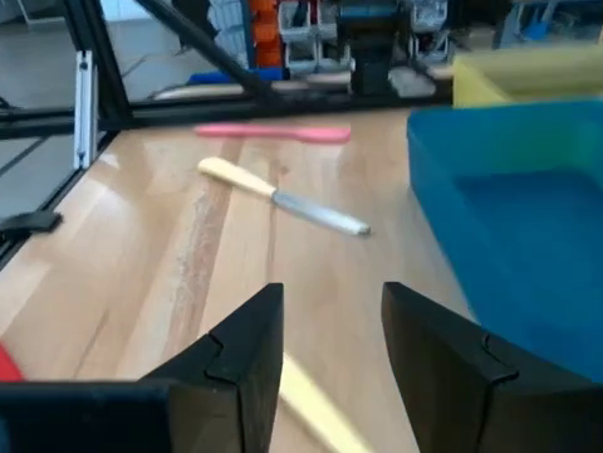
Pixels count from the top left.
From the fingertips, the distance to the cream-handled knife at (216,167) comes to 35.0 cm.
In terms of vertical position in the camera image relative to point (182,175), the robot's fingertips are further down.
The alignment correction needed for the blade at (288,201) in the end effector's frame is 1.5 cm to the left and 5.4 cm down.
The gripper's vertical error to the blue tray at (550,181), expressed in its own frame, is 3.5 cm down.
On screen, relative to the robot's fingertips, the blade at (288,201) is higher.
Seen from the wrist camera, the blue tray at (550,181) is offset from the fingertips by 22.9 cm to the right.
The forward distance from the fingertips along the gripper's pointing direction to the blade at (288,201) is 26.8 cm.
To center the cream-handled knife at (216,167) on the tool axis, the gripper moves 9.2 cm to the left and 3.6 cm down.
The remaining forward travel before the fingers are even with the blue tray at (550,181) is 27.3 cm.
